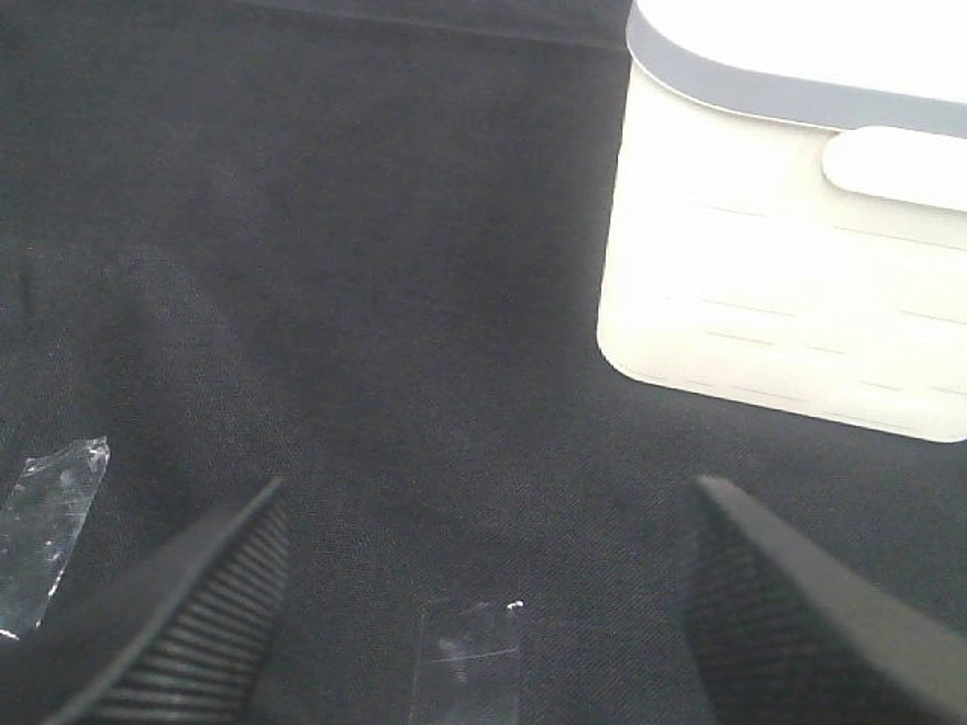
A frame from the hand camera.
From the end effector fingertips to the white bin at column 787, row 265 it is 26.3 centimeters.
